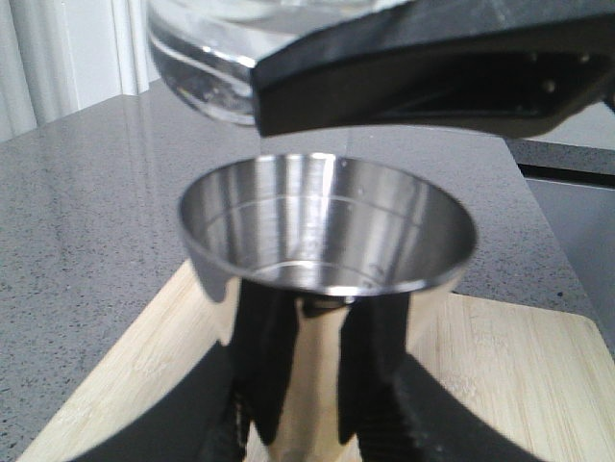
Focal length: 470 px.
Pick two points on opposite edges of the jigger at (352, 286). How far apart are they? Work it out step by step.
True size ≈ 4.7 cm
Edge pixels: (219, 334), (474, 244)
Apparent size = √((474 − 219)² + (334 − 244)²) = 270 px
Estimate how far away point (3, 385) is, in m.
0.255
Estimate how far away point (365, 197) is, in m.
0.119
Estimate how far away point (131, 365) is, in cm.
24.9
